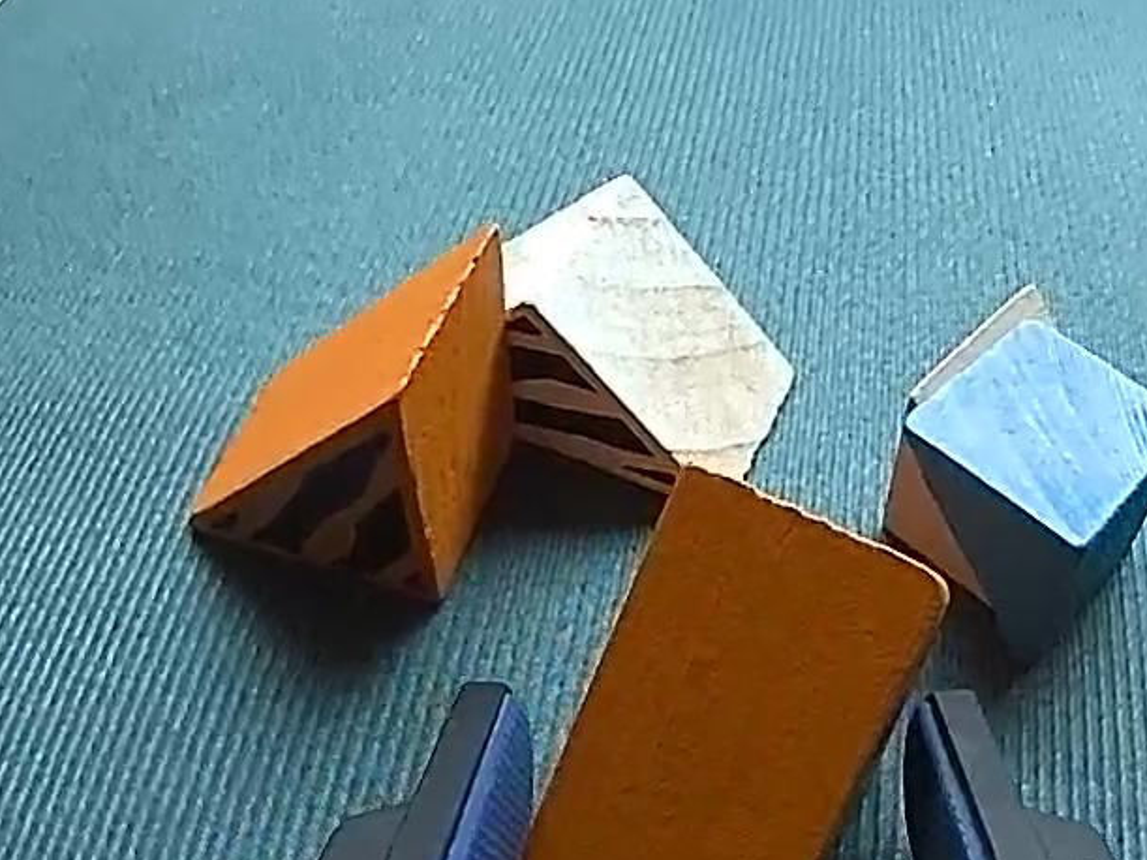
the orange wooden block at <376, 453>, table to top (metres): 0.042
